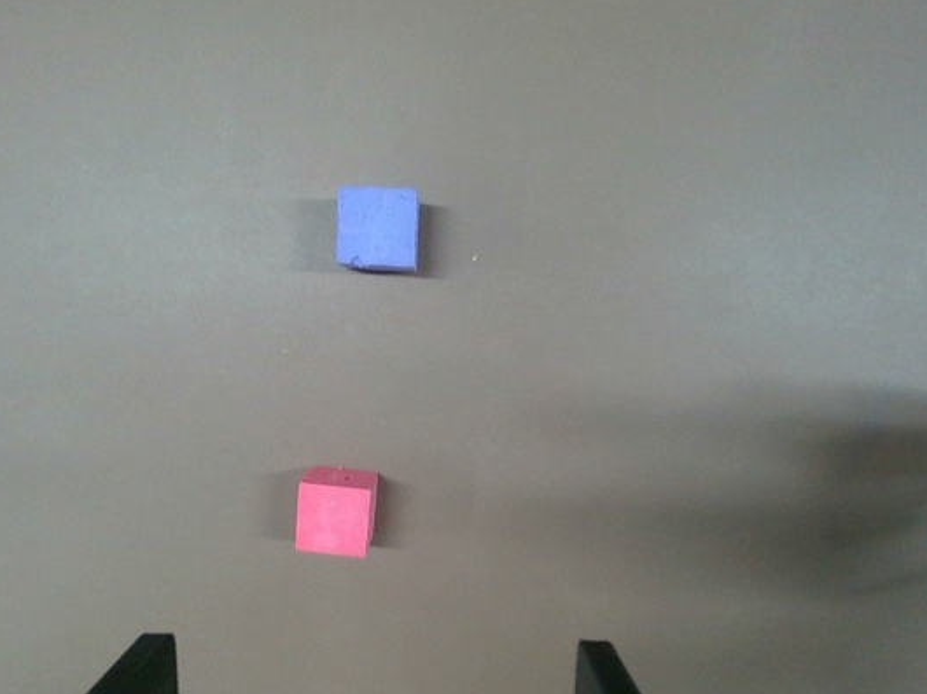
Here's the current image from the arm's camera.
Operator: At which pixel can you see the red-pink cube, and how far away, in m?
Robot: (x=336, y=513), 0.557 metres
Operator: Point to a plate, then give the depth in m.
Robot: can't see any plate
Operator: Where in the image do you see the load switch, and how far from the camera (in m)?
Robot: no load switch in this image
